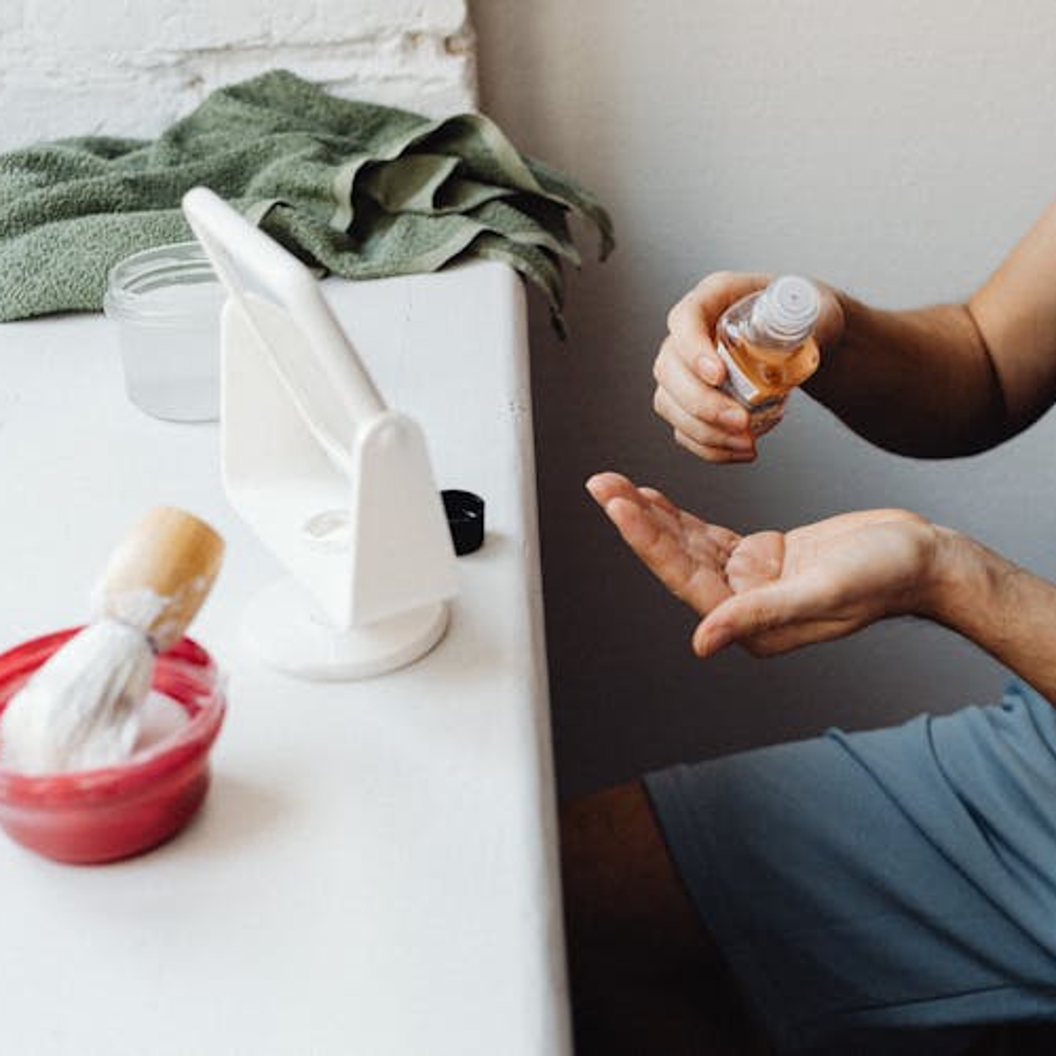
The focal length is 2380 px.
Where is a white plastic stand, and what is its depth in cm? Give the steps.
Position in the image: (319, 472)
Edges: (210, 193), (387, 670)
Apparent size = sqrt((387 - 210)^2 + (670 - 193)^2) = 509 px
True size ≈ 22.3 cm
Depth = focal length * true size / apparent size = 2380 * 22.3 / 509 = 104.3 cm
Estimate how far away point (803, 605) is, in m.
1.091
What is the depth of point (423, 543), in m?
1.004
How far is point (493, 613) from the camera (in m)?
1.077
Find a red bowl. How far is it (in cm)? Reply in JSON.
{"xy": [102, 790], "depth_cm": 91.3}
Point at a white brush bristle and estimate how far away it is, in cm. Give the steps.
Position in the image: (79, 704)
Edges: (15, 767), (144, 634)
Apparent size = sqrt((144 - 15)^2 + (767 - 634)^2) = 185 px
True size ≈ 7.2 cm
Depth = focal length * true size / apparent size = 2380 * 7.2 / 185 = 92.6 cm
